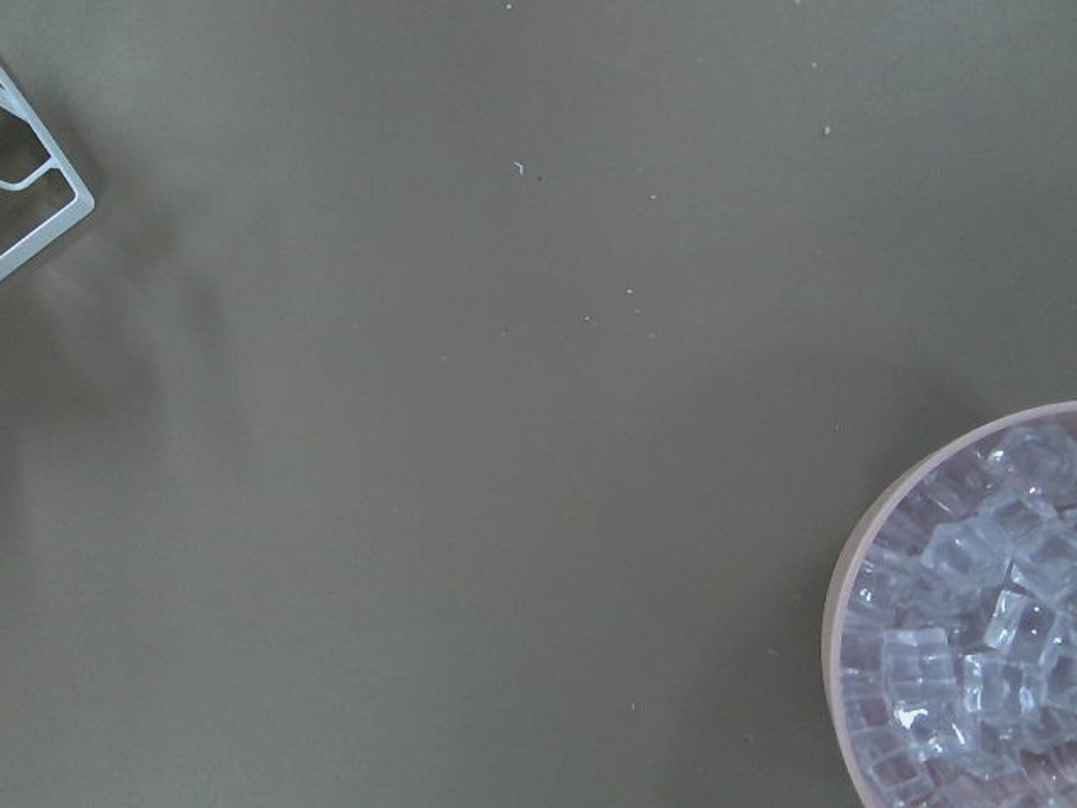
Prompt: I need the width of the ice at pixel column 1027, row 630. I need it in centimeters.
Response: 2.7 centimeters

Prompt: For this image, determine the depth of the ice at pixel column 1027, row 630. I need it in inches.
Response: 12.0 inches

